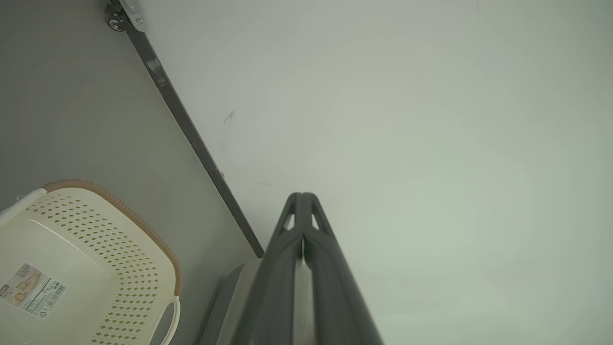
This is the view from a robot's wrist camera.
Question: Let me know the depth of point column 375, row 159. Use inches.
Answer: About 31.3 in.

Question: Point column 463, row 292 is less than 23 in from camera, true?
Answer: Nope.

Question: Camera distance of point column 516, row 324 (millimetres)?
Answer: About 1201 mm.

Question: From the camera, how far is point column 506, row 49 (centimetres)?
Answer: About 58.4 cm.

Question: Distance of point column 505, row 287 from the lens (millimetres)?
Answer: About 1049 mm.

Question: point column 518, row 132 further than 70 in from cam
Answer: Nope.

